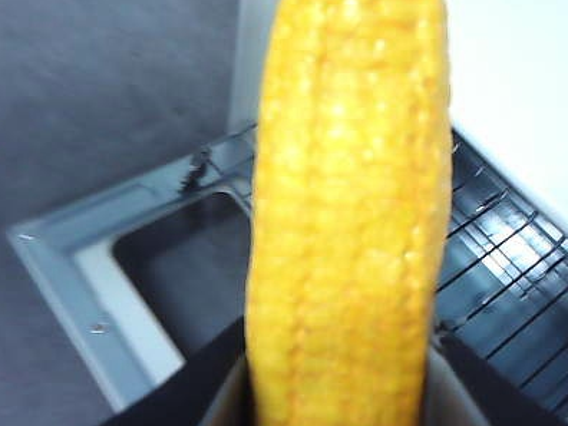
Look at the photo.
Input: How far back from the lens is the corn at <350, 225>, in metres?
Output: 0.099 metres.
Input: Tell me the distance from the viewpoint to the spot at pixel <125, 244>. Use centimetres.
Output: 43.6 centimetres.
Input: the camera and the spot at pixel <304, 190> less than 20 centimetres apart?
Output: Yes.
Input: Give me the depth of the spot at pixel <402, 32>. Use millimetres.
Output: 96 millimetres.
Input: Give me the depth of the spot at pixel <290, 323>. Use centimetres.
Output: 10.3 centimetres.
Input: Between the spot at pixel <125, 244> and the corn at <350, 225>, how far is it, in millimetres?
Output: 356 millimetres.
